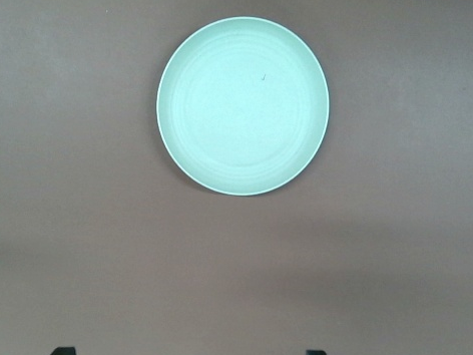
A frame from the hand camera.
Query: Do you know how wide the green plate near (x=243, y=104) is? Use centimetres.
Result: 22.8 centimetres.
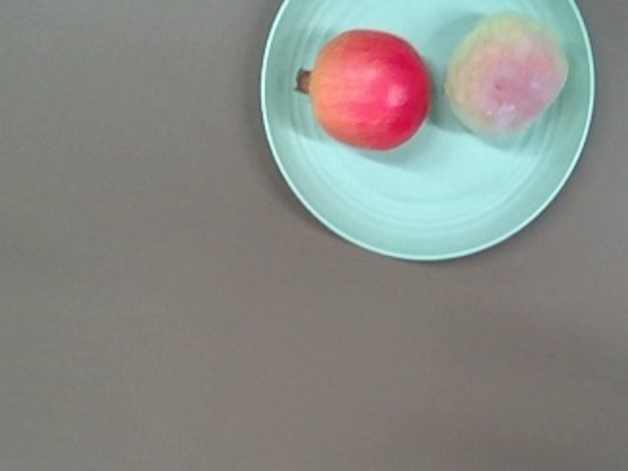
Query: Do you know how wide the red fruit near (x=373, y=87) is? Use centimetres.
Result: 7.8 centimetres.
